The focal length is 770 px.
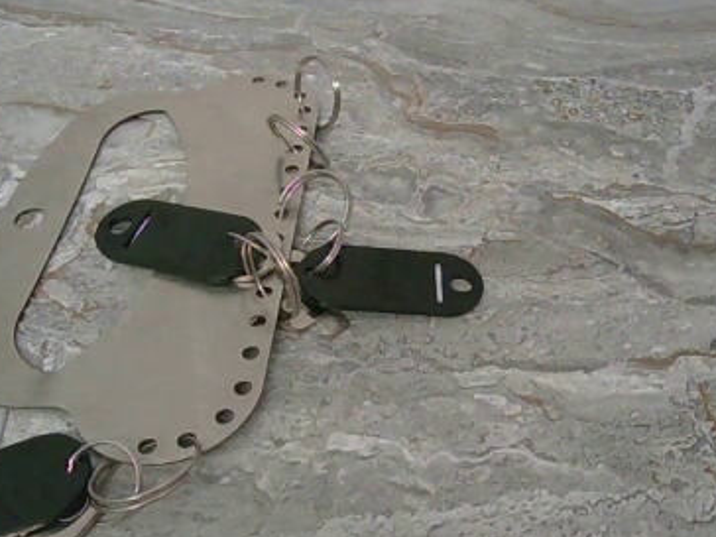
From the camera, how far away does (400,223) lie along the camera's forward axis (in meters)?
0.224

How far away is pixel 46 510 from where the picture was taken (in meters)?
0.162

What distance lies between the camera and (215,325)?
19.8 centimetres

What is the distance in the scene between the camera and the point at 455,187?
23.4 centimetres

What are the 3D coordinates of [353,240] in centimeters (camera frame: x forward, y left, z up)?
(21.9, 0.1, 0.8)

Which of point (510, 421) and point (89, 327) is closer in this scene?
point (510, 421)

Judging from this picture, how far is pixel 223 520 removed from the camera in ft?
0.532

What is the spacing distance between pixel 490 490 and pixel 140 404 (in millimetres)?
83

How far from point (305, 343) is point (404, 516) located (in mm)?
52

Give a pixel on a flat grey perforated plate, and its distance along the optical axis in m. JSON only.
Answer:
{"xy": [172, 370], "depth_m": 0.188}

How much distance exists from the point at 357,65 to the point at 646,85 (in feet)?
0.343

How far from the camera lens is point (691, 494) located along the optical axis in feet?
0.534

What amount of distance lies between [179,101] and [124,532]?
0.151 m

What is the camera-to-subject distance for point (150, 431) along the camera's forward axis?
0.580ft

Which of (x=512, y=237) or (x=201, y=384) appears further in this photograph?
(x=512, y=237)

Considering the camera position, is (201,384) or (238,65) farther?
(238,65)

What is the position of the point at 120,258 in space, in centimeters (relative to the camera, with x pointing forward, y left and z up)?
(21.1, 6.3, 0.2)

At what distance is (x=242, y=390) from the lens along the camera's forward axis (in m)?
0.186

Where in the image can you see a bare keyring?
(313,91)
